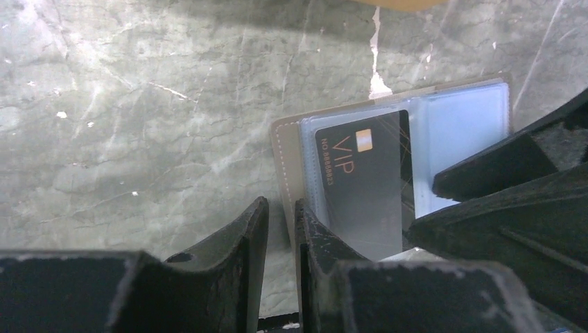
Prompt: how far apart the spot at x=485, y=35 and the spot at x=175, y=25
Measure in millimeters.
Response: 178 millimeters

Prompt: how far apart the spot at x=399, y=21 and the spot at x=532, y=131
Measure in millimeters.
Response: 87 millimeters

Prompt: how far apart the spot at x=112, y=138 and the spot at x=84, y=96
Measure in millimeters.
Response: 21 millimeters

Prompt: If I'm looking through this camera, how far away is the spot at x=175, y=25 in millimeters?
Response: 132 millimeters

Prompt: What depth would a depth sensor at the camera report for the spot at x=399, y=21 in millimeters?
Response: 163 millimeters

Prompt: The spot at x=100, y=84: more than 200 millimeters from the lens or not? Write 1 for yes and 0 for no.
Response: 0

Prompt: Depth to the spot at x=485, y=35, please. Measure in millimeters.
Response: 181 millimeters

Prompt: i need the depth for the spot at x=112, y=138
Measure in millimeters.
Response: 134 millimeters

